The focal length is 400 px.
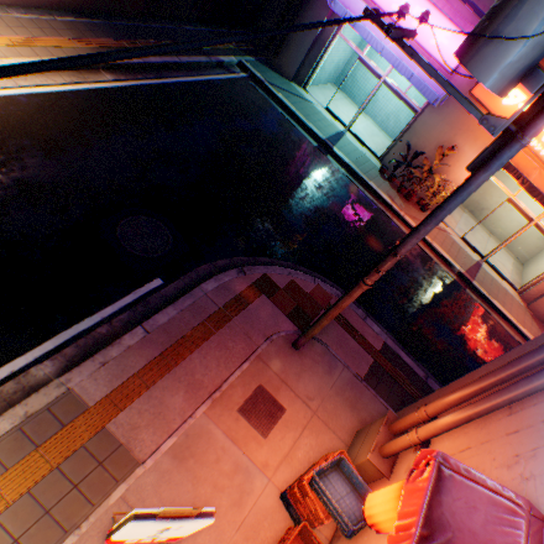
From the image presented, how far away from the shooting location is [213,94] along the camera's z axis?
41.7 feet

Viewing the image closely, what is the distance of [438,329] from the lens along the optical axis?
435 inches

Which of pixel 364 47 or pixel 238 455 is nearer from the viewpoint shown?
pixel 238 455

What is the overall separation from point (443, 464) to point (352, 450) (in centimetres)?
363

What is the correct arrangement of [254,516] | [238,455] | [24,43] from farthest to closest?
[24,43]
[238,455]
[254,516]

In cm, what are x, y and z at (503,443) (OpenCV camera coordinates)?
(277, 204, 443)

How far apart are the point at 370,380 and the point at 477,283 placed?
24.6ft

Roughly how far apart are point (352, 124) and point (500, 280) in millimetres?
8478

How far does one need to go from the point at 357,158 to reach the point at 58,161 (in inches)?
392

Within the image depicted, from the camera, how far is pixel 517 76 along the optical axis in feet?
13.0

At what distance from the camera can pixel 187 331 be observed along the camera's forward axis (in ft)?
23.6

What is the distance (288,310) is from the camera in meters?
8.54

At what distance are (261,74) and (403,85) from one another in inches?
247

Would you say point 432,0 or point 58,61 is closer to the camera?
point 58,61

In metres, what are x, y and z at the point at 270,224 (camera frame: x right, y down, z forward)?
(0.02, -1.25, 10.29)

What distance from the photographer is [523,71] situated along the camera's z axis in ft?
12.8

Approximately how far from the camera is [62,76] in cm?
990

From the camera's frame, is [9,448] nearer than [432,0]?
Yes

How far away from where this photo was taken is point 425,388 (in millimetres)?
9073

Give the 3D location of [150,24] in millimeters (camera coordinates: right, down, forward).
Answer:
(-3751, -7872, 12961)

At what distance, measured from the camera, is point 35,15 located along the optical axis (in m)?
10.4

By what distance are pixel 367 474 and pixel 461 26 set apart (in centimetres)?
1345

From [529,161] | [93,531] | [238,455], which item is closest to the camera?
[93,531]
